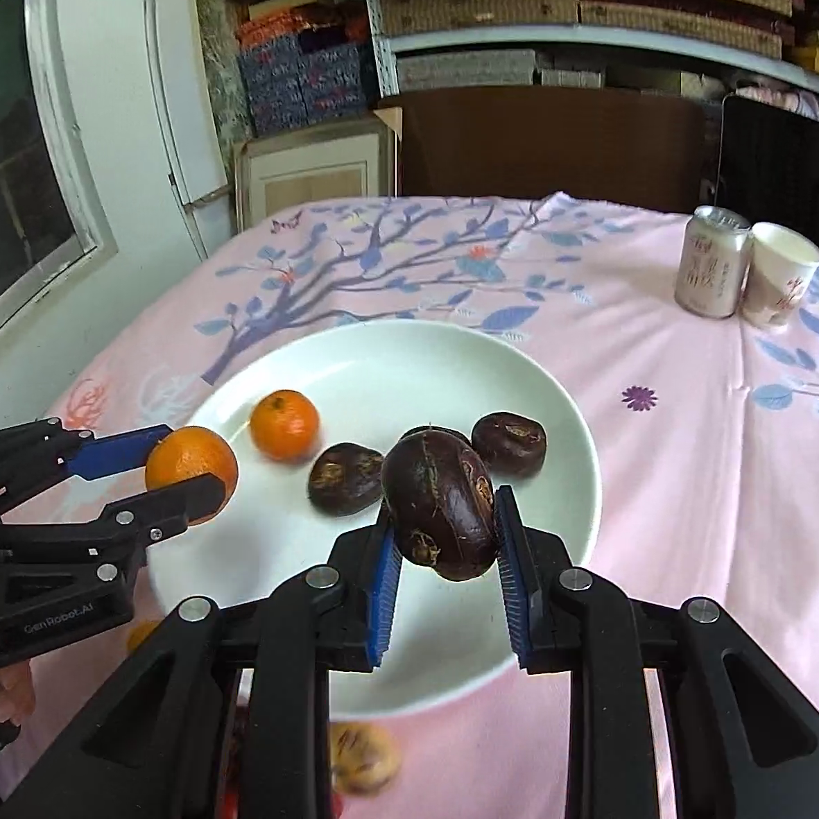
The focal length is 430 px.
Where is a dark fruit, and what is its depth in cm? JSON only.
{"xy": [438, 492], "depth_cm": 10.1}
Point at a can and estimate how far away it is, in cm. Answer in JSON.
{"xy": [716, 238], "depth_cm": 29.2}
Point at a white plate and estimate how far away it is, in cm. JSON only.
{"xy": [376, 378], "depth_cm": 29.7}
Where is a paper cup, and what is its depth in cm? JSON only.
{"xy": [785, 263], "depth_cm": 26.2}
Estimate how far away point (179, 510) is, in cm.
13.0
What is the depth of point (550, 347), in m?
0.327
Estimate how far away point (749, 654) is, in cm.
4.7
